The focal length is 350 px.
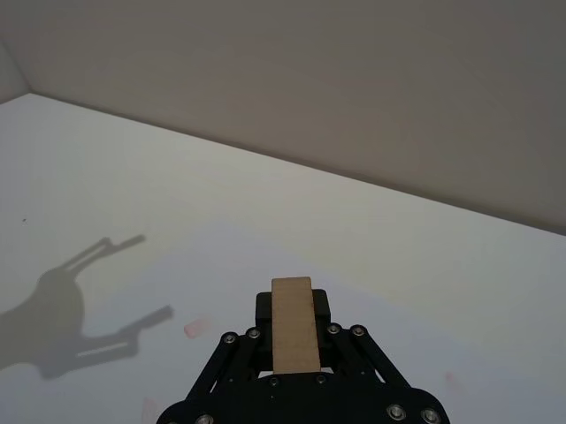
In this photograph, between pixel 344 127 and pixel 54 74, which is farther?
pixel 54 74

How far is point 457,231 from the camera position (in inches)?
11.37

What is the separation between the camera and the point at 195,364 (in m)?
0.219

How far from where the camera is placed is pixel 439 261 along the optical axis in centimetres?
26.9

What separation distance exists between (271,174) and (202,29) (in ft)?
0.537

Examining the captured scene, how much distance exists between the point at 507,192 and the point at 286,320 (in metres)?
0.241

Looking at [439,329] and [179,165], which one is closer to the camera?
[439,329]

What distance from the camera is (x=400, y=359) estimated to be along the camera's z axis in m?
0.216

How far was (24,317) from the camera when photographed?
0.817 ft

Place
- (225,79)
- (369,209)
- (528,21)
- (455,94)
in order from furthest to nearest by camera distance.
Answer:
(225,79) → (369,209) → (455,94) → (528,21)

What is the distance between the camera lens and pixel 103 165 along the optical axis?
39.8 cm

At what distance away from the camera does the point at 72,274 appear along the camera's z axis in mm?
278

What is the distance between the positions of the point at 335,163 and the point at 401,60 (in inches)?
4.98

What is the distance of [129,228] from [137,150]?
141 millimetres

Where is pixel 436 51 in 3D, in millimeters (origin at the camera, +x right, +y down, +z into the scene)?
(113, -118, 252)

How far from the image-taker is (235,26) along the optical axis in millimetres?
331

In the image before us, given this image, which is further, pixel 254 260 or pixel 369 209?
pixel 369 209

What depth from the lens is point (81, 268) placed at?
0.283 meters

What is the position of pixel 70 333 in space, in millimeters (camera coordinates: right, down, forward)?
(-146, 84, 238)

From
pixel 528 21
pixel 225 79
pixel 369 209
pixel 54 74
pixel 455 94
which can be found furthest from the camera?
pixel 54 74

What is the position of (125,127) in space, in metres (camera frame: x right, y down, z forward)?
(-0.211, -0.114, 0.467)

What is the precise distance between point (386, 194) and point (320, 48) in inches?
5.76

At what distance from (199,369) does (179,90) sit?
0.329 metres
